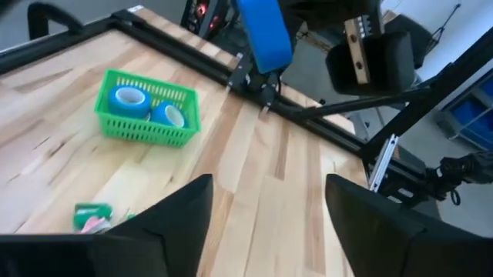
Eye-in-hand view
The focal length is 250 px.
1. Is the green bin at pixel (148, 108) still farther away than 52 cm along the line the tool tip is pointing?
nope
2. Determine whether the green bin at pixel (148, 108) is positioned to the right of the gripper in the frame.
nope
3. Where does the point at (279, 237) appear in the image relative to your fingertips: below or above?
below
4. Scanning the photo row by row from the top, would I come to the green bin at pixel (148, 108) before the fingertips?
yep
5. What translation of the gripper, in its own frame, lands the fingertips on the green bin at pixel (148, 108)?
left by 17.3 cm; down by 3.2 cm; forward by 29.9 cm
